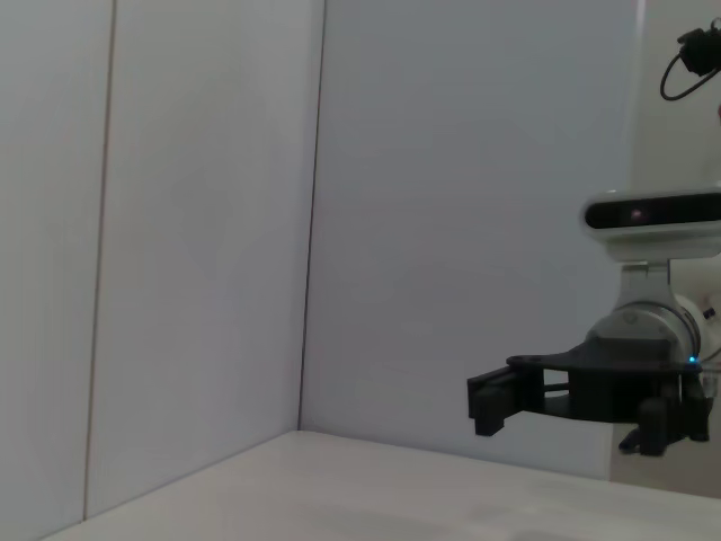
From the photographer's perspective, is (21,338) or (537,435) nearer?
(21,338)

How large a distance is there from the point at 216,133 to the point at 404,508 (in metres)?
0.415

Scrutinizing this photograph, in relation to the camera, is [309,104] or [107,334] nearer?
[107,334]

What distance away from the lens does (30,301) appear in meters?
0.504

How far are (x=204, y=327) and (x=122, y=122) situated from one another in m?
0.230

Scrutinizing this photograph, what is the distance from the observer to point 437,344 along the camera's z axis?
86.8 cm

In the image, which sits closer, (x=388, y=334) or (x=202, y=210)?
(x=202, y=210)

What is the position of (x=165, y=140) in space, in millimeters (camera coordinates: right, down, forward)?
(-173, -123, 636)

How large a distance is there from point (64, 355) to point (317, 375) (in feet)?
1.434

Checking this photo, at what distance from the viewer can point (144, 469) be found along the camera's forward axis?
640 mm

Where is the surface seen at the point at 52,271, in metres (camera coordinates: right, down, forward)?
(-0.226, -0.002, 0.521)

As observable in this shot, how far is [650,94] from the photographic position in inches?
58.15

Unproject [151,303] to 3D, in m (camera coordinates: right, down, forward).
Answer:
(-0.185, 0.028, 0.632)

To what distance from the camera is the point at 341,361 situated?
918 mm

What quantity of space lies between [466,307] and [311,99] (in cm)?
34.2

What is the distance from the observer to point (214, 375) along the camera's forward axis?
73.8 cm

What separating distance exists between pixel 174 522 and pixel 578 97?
0.621 m

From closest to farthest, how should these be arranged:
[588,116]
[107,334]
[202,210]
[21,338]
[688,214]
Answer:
[688,214], [21,338], [107,334], [202,210], [588,116]

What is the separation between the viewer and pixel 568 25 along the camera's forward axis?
800 millimetres

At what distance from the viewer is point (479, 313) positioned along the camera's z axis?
33.39 inches

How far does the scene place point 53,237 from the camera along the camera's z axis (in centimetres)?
52.0

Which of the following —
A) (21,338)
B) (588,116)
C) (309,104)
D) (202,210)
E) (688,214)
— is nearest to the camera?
(688,214)

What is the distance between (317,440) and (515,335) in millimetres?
277
